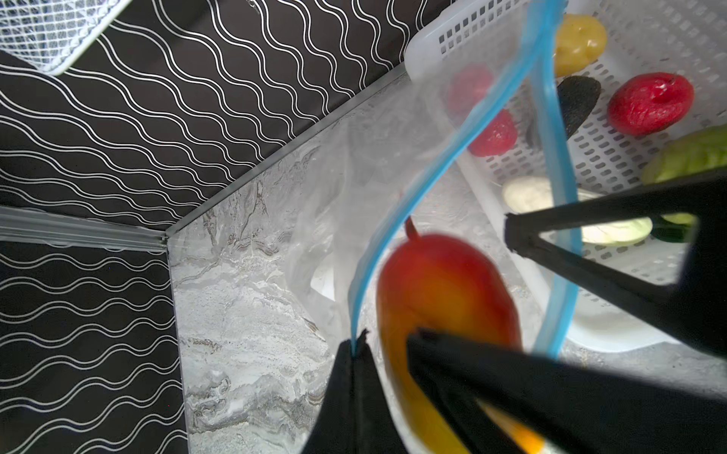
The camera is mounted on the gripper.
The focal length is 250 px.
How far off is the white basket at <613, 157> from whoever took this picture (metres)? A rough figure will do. 0.29 metres
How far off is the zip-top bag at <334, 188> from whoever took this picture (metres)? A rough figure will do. 0.43 metres
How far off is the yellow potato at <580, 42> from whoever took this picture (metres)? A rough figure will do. 0.29 metres
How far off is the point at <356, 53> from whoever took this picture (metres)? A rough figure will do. 0.42 metres
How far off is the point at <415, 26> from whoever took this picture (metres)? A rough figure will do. 0.42 metres
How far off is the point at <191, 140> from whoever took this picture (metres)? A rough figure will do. 0.44 metres
